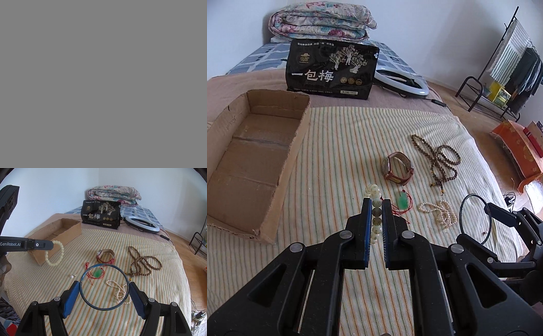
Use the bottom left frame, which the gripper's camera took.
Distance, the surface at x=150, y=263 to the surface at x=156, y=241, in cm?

18.8 centimetres

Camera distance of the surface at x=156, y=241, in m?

0.388 metres

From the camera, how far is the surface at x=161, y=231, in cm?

50.3 centimetres

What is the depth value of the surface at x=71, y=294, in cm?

7.5 centimetres

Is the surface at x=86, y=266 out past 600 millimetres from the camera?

no

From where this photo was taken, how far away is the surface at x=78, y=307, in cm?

16.3 centimetres

